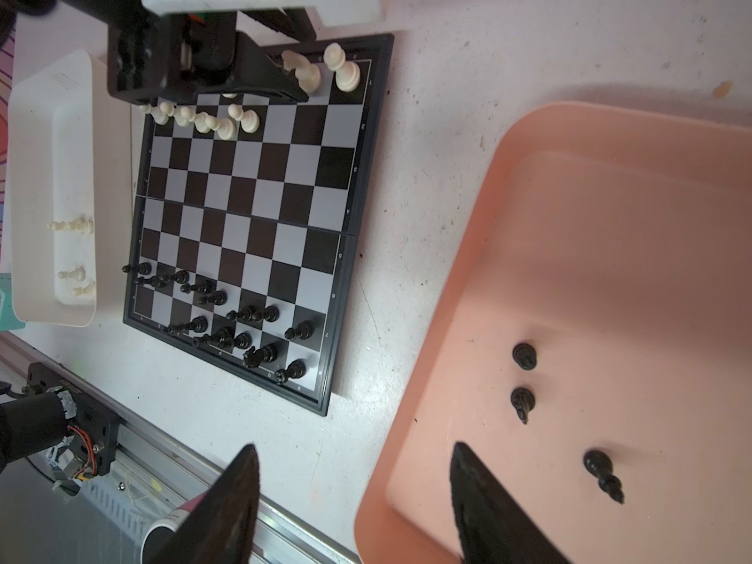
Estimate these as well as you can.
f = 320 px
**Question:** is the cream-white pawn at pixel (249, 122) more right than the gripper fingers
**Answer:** no

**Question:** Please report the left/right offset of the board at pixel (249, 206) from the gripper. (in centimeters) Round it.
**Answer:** It comes to 8 cm to the left.

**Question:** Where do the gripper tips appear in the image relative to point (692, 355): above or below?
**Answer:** The gripper tips appear below point (692, 355) in the image.

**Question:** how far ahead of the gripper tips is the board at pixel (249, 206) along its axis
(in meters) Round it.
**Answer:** Close to 0.19 m.

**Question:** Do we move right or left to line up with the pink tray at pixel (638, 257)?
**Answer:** Right, as far as I can tell.

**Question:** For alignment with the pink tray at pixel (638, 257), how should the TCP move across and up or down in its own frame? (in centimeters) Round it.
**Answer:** You'd move 15 cm to the right and 2 cm up.

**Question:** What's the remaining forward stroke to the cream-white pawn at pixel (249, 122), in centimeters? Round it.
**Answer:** Close to 21 cm.

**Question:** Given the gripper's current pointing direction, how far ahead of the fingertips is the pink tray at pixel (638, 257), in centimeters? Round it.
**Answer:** Around 9 cm forward.

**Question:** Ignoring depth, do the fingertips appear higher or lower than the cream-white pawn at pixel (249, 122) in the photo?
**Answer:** In the photo, the fingertips appear lower than the cream-white pawn at pixel (249, 122).

